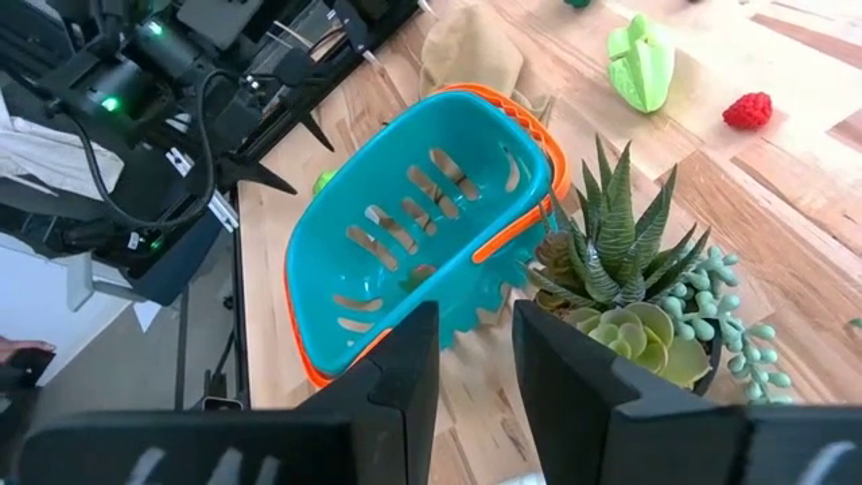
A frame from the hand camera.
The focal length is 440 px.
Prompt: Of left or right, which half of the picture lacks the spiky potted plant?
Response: Left.

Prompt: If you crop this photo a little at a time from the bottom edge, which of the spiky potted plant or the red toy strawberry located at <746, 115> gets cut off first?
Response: The spiky potted plant.

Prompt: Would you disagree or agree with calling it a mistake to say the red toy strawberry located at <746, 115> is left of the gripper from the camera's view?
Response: Agree.

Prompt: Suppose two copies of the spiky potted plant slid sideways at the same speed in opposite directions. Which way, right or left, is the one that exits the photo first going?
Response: Right.

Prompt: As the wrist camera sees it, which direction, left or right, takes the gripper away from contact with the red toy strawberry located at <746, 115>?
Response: Left.

